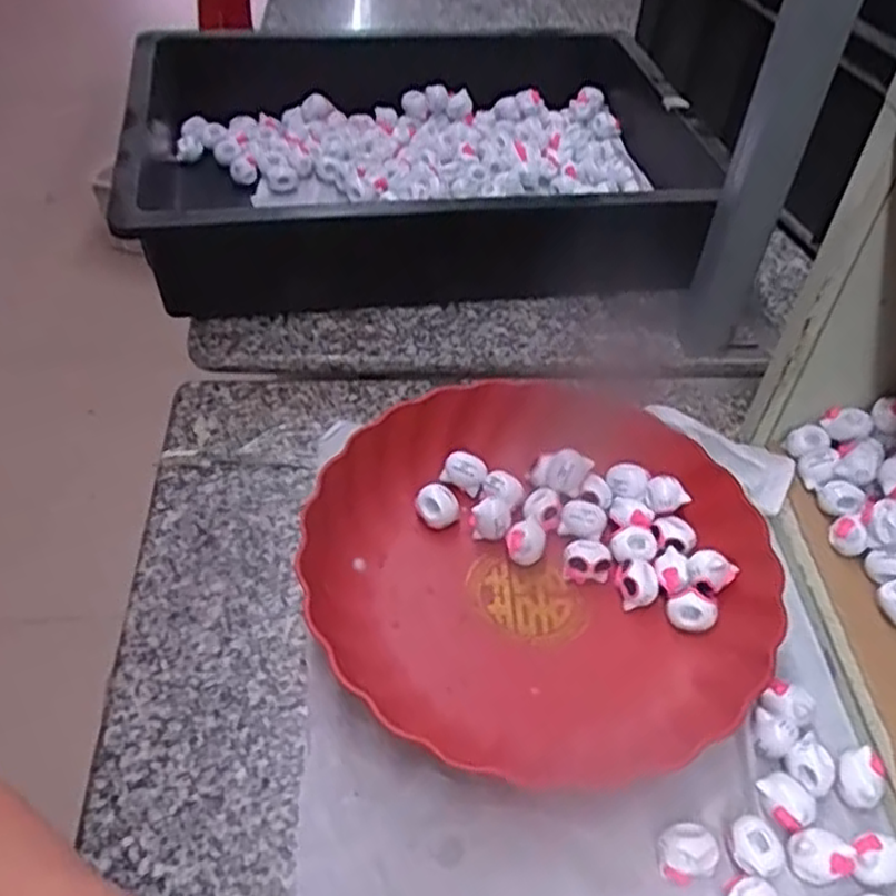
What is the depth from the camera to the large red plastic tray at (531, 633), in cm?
45.2
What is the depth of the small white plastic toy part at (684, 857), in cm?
35.9
